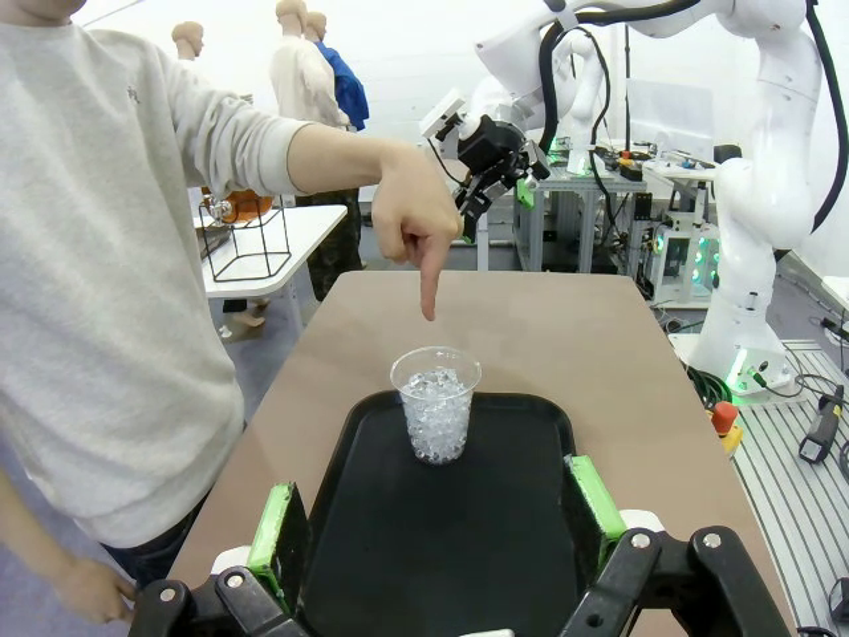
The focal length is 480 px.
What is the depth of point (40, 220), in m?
0.293
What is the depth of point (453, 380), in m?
0.497
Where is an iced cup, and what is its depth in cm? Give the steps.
Position in the image: (434, 378)
Edges: (416, 456), (442, 346)
Span in the image = √((442 - 416)² + (456 - 346)²) = 113 px
Physical span ≈ 12.3 cm
Depth = focal length × physical span / span in the image = 480 × 12.3 / 113 = 52.2 cm
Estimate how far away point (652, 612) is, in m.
0.349
